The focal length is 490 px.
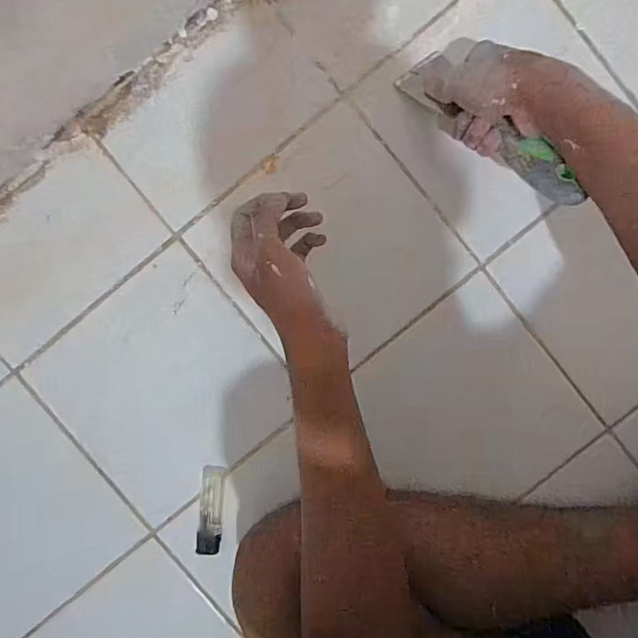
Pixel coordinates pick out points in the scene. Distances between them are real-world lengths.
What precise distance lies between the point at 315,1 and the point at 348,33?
4.0 centimetres

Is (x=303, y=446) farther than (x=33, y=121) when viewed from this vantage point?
No

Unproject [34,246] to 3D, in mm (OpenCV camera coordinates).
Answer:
(-268, -69, 465)

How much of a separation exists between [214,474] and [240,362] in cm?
11.1

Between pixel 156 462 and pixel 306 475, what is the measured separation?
18.7cm

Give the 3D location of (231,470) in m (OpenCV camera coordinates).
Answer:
(-0.084, 0.146, 0.476)

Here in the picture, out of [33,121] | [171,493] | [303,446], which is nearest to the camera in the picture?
[303,446]

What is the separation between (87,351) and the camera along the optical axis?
459 millimetres

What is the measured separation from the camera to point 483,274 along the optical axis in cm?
45.9

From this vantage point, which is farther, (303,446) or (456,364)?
(456,364)

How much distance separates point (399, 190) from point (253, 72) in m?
0.17

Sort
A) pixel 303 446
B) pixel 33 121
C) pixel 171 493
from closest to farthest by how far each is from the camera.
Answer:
pixel 303 446
pixel 33 121
pixel 171 493

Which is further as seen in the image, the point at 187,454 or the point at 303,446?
the point at 187,454

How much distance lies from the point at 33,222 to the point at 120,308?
4.49 inches

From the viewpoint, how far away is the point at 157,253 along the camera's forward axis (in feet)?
1.49

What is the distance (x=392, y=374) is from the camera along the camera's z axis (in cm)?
46.1

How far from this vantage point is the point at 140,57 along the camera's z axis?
43.9cm

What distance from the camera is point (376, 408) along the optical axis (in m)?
0.46

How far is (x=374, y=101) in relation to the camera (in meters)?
0.45

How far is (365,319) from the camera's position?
46.1 cm

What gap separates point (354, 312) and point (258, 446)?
0.525 feet

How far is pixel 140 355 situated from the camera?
46.1 cm

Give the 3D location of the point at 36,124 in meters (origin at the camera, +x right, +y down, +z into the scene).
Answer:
(-0.242, -0.167, 0.423)
